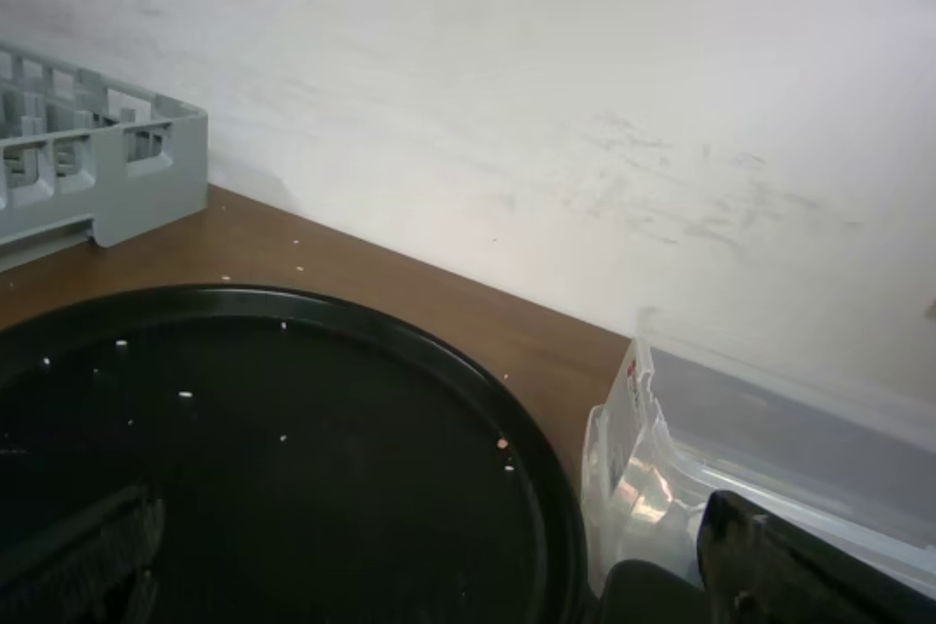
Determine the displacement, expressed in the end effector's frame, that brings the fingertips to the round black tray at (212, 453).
Left: 12.5 cm, down: 13.6 cm and forward: 18.5 cm.

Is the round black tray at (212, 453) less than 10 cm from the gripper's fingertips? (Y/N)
N.

